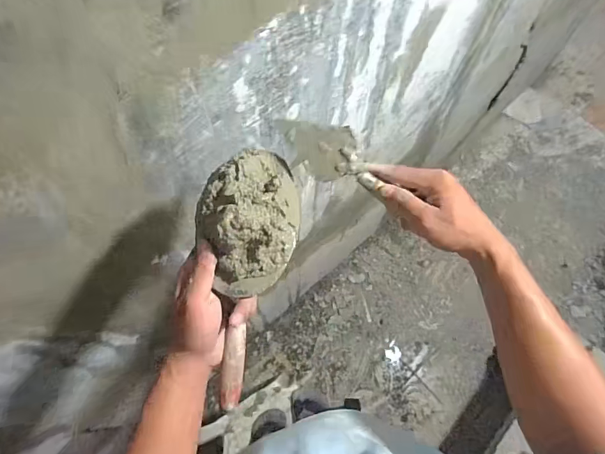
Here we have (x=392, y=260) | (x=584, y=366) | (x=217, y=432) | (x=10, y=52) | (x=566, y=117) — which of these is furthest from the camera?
(x=566, y=117)

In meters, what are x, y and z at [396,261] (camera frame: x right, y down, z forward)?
(0.460, 0.168, 1.977)

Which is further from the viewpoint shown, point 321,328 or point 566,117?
point 566,117

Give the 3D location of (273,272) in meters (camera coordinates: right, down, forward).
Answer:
(-0.031, 0.047, 0.426)

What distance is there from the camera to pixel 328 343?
1.862 m

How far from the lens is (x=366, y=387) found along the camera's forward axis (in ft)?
5.852

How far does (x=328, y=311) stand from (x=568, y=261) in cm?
122.8

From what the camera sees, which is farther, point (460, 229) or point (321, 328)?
point (321, 328)

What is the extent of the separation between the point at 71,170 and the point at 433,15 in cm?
68.4

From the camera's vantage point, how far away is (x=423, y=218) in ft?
1.419

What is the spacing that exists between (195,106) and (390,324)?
1616 millimetres

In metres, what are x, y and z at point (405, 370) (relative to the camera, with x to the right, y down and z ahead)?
(0.464, 0.643, 1.810)

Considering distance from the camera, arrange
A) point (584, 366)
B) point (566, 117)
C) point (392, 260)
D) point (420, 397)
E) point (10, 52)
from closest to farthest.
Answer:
point (10, 52)
point (584, 366)
point (420, 397)
point (392, 260)
point (566, 117)

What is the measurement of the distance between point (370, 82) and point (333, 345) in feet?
4.441

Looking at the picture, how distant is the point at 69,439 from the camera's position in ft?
3.529

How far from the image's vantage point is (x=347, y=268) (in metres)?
1.965

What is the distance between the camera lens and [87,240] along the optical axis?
0.542 meters

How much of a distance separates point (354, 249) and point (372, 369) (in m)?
0.557

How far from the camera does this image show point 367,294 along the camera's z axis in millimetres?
1930

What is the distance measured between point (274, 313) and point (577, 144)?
1907 millimetres

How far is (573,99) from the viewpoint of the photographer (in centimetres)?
219.1

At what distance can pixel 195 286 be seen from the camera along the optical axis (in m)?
0.408

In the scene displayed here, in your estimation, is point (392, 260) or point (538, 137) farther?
point (538, 137)
